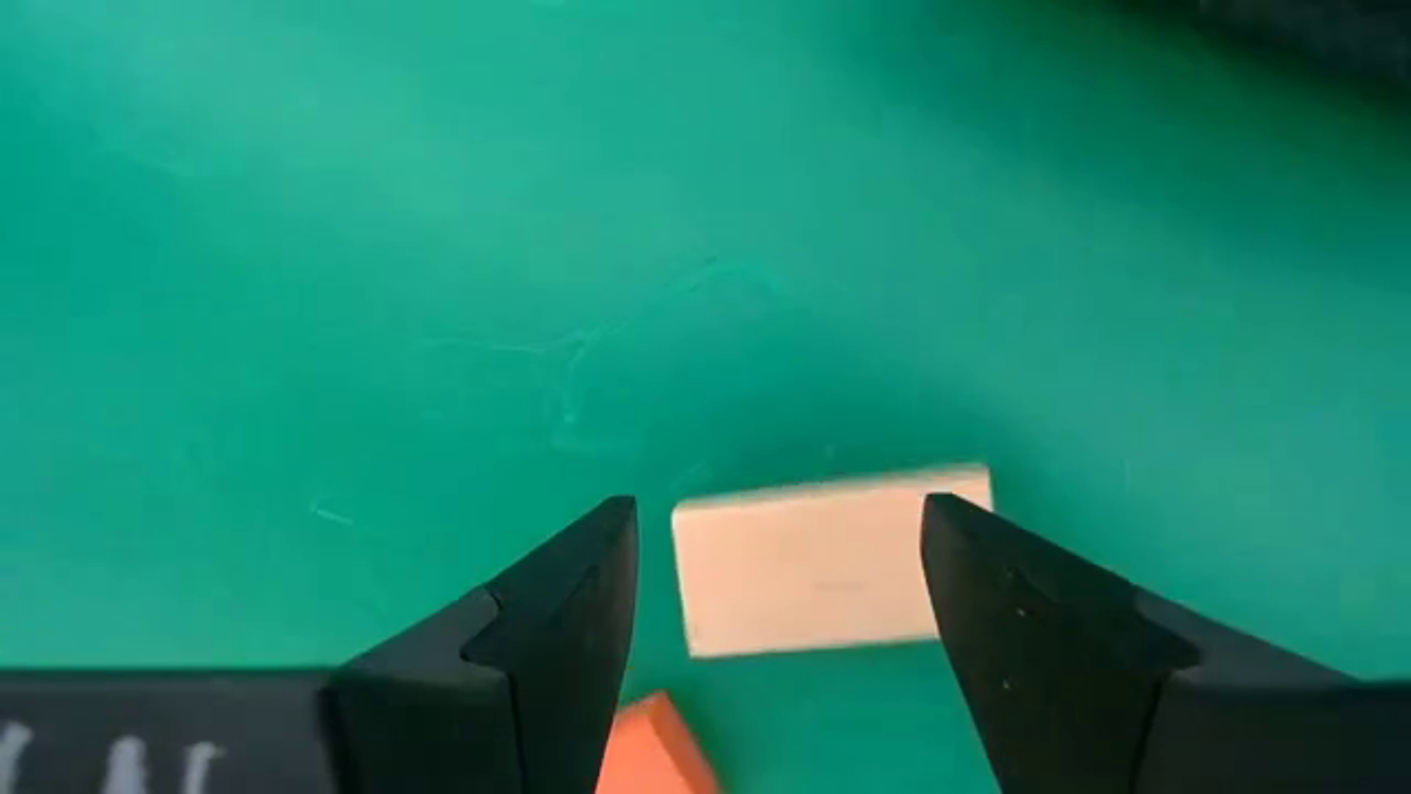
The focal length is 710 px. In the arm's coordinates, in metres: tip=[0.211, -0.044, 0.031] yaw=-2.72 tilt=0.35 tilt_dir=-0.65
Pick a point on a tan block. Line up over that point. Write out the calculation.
Tan block: pixel (834, 563)
Going straight down, the gripper lands at: (787, 492)
Offset right in the picture: about 0.009 m
Offset up in the picture: about -0.013 m
Picture right, in the arm's axes = (cos(yaw), sin(yaw)) = (cos(-2.72), sin(-2.72)) = (-0.912, -0.409)
Picture up, in the arm's axes = (-sin(yaw), cos(yaw)) = (0.409, -0.912)
Move = offset right * picture right + offset up * picture up = 0.009 * (-0.912, -0.409) + (-0.013) * (0.409, -0.912) = (-0.014, 0.008) m
New position = tip + move = (0.211, -0.044) + (-0.014, 0.008) = (0.197, -0.036) m
Distance to move = sqrt((-0.014)^2 + 0.008^2) = 0.016 m
Lined up before moving (within 0.02 m)? 0.016 < 0.02, so yes
